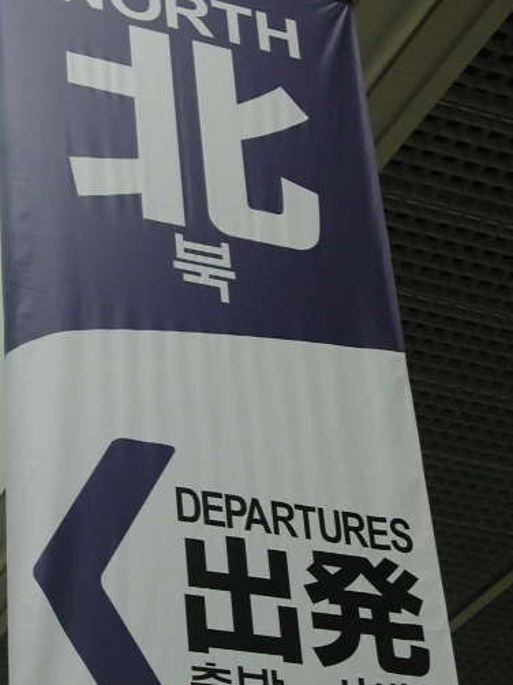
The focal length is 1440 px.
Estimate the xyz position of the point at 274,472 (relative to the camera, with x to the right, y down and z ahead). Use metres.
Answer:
(0.05, 0.36, 3.96)

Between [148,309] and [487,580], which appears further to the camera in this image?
[487,580]

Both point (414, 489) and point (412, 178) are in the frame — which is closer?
point (414, 489)

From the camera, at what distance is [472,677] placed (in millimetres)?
13582

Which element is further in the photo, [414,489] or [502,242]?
[502,242]

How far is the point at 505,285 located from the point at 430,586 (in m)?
5.09

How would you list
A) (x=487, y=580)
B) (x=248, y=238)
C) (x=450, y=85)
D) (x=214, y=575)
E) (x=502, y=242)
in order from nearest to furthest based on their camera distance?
(x=214, y=575)
(x=248, y=238)
(x=450, y=85)
(x=502, y=242)
(x=487, y=580)

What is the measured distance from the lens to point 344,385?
4.26 metres

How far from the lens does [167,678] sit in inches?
137

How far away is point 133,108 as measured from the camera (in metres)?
4.65

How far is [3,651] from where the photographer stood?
38.7 feet

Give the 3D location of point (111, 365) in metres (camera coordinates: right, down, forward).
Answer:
(-0.41, 0.06, 4.01)

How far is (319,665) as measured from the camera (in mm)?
3646

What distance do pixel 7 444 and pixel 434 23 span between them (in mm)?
3545

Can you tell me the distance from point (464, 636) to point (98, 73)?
913cm

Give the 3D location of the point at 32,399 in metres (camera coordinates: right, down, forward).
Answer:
(-0.61, 0.15, 3.90)

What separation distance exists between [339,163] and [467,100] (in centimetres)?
279

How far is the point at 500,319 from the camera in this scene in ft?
29.8

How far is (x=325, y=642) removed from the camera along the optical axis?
3693 millimetres

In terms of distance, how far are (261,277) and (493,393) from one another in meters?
5.60

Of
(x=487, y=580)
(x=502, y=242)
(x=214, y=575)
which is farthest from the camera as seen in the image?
(x=487, y=580)

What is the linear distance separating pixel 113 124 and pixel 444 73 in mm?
2706

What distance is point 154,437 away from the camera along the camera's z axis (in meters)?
3.88
